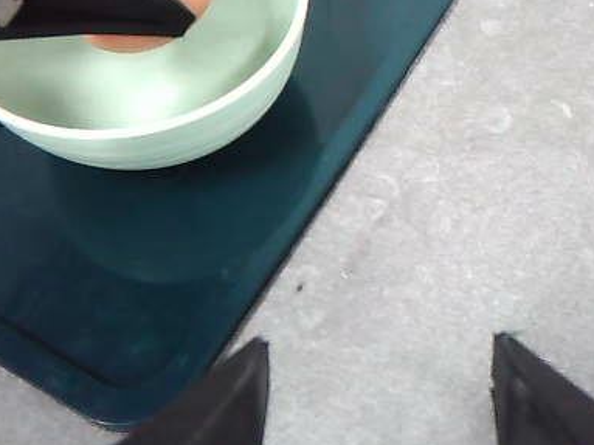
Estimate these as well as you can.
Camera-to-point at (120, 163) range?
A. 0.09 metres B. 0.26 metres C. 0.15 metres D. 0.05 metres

B

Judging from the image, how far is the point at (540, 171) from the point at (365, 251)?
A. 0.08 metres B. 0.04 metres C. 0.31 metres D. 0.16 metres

A

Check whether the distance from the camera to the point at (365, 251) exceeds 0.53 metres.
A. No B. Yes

A

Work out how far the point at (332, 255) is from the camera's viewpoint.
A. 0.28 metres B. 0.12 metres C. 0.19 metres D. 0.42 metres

A

